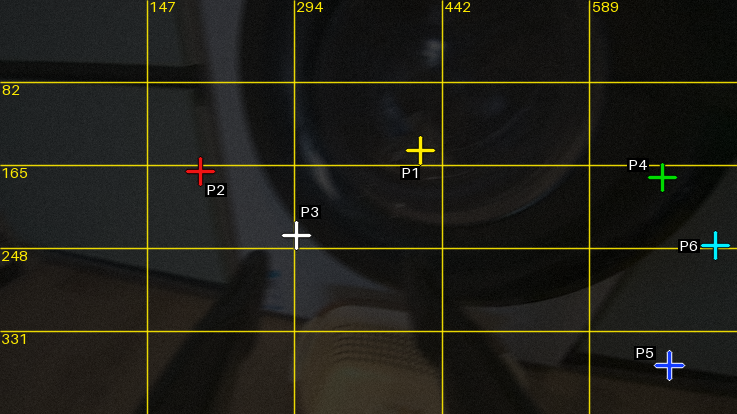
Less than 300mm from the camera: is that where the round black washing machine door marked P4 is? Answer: No.
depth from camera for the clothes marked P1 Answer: About 461mm.
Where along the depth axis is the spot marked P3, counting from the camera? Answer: About 563mm.
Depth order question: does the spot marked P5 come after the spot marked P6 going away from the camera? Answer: Yes.
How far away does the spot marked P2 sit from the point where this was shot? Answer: About 529mm.
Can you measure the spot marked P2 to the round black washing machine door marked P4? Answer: About 592mm.
